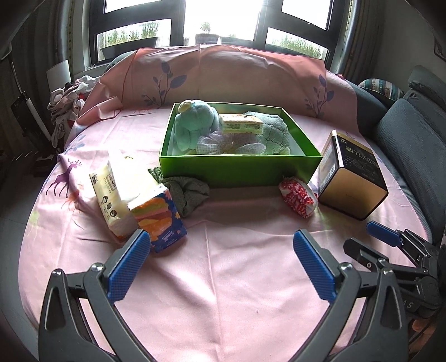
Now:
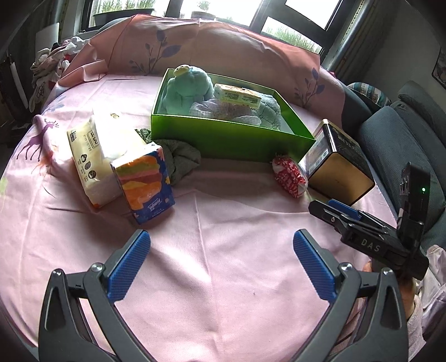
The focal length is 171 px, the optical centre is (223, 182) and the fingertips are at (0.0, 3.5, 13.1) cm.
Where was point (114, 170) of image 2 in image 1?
[130, 211]
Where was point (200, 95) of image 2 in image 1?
[206, 128]
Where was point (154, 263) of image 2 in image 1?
[167, 284]
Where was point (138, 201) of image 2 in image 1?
[153, 234]
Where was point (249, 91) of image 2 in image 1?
[252, 116]
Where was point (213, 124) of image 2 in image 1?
[218, 159]
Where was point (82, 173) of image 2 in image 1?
[105, 212]
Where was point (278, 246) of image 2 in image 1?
[284, 268]
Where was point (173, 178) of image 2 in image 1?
[186, 211]
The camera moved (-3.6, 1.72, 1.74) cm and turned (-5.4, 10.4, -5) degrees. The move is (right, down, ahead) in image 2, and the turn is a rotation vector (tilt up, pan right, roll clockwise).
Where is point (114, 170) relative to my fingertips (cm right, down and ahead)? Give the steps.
Same point in image 1: (130, 211)
Lens distortion: large, but it has little effect on this depth
Without the rotation = (130, 211) rotated by (5.4, -10.4, 5) degrees = (84, 187)
Disparity in x = 84 − 114 = -30 px
Pixels from centre = 84 − 223 = -139 px
Depth = (focal length × move right − pixels from centre × move ahead) ÷ disparity = (171 × (-3.6) − (-139) × 1.74) ÷ (-30) = (-615.6 − (-241.86)) ÷ (-30) = -373.74 ÷ (-30) = 12.5 cm
Right of the camera ≈ -9.3 cm
Down from the camera ≈ -1.1 cm
From the fingertips = (right, down, depth) − fingertips = (-9.3, -1.1, 12.5) − (0.0, 3.5, 13.1) = (-9.3, -4.6, -0.6) cm
If I closed now, would that point be between the fingertips? no
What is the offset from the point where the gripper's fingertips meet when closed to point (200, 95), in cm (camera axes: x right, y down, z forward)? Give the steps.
Same point in image 1: (206, 128)
Lens distortion: too large to triangulate
Depth by eye ≈ 27.2 cm
Right of the camera ≈ -4.2 cm
Down from the camera ≈ -15.2 cm
From the fingertips = (right, down, depth) − fingertips = (-4.2, -15.2, 27.2) − (0.0, 3.5, 13.1) = (-4.2, -18.7, 14.1) cm
If I closed now, would that point be between the fingertips? no
